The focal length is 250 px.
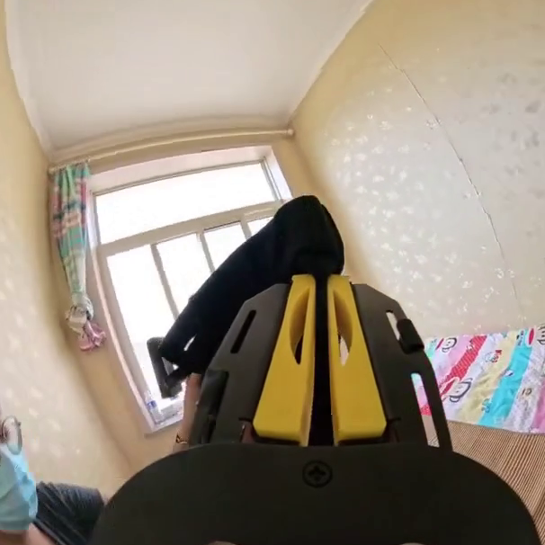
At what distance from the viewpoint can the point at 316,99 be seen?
2004mm

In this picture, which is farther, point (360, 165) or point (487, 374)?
point (360, 165)

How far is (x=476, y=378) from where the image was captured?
909mm

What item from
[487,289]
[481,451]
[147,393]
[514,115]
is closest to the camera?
[481,451]

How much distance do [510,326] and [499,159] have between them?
0.99 m

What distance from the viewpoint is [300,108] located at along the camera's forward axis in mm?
2224

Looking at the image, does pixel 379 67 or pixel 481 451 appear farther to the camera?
pixel 379 67

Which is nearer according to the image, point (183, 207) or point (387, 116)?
point (387, 116)

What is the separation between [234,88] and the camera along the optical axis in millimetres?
1826

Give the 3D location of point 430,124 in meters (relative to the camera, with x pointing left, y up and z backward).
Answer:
(-0.944, 0.945, -1.199)

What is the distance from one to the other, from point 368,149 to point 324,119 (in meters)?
0.60

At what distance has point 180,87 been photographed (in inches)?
63.85

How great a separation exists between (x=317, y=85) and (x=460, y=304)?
87.47 inches

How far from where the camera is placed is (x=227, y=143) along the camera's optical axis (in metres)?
2.19

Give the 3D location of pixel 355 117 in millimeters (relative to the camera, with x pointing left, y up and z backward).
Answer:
(-615, 1241, -1697)

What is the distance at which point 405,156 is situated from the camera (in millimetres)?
1450

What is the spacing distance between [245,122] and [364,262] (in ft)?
5.92

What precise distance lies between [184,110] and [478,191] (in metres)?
2.31

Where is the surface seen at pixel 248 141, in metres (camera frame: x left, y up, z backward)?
(0.265, 1.260, -2.264)

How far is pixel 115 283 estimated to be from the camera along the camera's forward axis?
1.85m

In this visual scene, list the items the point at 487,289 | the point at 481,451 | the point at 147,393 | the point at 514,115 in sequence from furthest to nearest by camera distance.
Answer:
1. the point at 147,393
2. the point at 487,289
3. the point at 514,115
4. the point at 481,451

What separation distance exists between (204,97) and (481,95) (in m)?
2.02

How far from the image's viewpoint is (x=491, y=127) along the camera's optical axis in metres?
0.87
